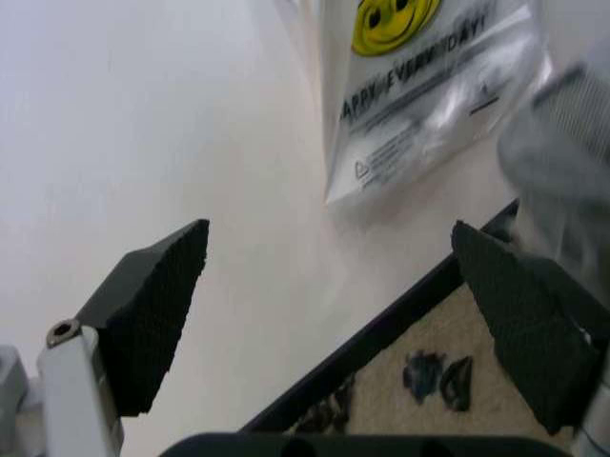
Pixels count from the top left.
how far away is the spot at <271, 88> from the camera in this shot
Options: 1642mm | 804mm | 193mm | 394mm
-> 394mm
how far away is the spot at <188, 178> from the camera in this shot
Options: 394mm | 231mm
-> 394mm
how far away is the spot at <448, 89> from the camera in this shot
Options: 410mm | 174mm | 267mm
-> 410mm
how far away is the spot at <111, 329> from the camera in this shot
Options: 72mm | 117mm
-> 72mm
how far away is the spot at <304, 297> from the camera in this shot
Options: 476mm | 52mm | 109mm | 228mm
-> 476mm
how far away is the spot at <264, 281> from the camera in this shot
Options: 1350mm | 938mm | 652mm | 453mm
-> 453mm
